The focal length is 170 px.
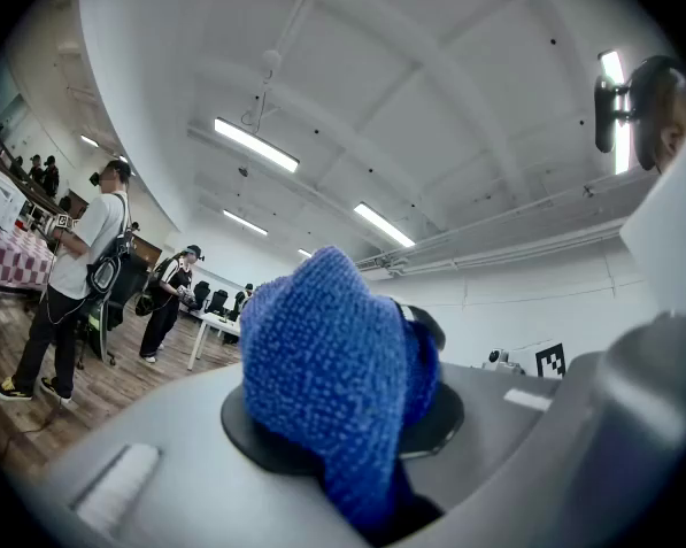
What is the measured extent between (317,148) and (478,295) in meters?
3.833

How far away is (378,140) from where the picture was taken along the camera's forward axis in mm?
2150

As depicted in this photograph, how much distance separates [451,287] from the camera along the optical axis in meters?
3.247

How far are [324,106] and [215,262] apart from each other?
513.4cm

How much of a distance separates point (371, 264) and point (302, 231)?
220.3 cm

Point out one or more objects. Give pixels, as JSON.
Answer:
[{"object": "cloth", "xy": [328, 386]}]

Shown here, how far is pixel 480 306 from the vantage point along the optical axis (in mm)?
2614

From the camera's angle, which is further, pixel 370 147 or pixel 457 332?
pixel 457 332

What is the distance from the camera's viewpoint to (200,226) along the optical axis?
4.395 metres

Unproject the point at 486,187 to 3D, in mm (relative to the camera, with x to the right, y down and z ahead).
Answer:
(2424, -1403, 2229)

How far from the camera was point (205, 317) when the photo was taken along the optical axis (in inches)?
77.45

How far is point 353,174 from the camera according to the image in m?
2.803

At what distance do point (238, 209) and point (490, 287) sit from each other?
6.382m

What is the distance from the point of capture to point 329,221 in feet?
13.740

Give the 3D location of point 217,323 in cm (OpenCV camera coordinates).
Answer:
(-169.4, 69.7, 201.6)

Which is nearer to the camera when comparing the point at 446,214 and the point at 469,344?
the point at 469,344

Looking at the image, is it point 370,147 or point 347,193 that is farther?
point 347,193

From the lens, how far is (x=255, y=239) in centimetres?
535.8
